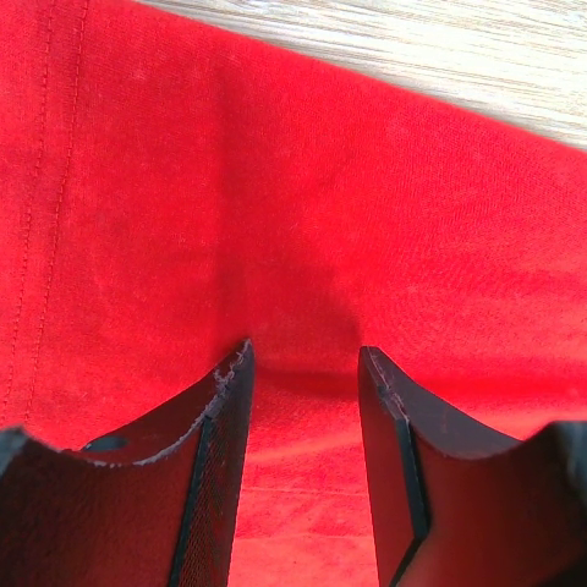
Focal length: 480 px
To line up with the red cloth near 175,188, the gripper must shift left.
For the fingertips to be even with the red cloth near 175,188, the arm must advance 2.3 centimetres.
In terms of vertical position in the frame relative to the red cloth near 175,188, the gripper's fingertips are further down.
